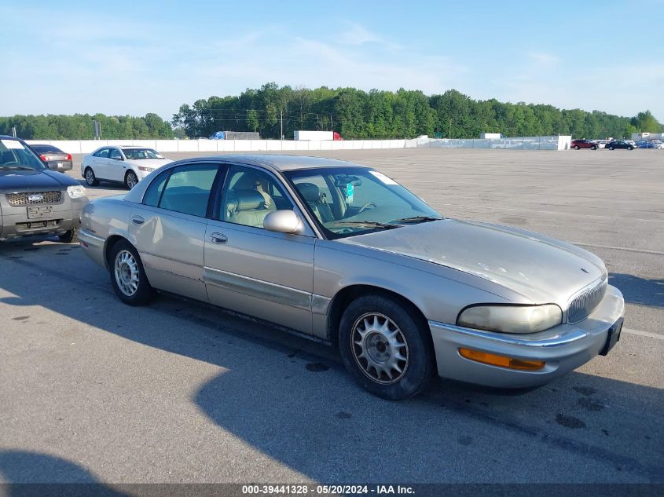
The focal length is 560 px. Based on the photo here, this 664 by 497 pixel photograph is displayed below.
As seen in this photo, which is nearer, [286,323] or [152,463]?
[152,463]

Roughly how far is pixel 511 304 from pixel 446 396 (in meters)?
0.89

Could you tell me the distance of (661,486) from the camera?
2.71m

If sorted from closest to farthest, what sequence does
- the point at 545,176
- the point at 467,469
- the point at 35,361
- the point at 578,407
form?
the point at 467,469, the point at 578,407, the point at 35,361, the point at 545,176

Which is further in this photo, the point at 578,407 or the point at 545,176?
the point at 545,176

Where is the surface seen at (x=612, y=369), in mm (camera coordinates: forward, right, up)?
(4078, 2031, -876)

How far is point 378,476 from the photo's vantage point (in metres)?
2.79

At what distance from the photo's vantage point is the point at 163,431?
10.6 feet

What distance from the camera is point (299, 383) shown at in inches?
151

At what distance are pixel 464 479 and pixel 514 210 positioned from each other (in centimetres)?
1127

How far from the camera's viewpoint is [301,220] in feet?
13.3

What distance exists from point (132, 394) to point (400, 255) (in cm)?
197

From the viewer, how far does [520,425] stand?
10.8ft

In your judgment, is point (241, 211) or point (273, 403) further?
point (241, 211)

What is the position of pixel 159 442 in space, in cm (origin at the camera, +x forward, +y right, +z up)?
(310, -95, -107)

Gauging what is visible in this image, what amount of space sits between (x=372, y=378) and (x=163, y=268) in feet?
7.62

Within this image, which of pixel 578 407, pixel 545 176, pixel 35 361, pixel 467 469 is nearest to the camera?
pixel 467 469

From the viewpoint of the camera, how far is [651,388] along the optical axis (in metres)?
3.77

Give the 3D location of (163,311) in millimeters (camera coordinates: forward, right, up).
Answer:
(5422, -1619, -605)

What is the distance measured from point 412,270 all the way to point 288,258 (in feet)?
3.20

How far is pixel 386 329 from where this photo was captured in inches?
139

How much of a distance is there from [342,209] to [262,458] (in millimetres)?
2060

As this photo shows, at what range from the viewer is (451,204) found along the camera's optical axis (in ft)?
46.4
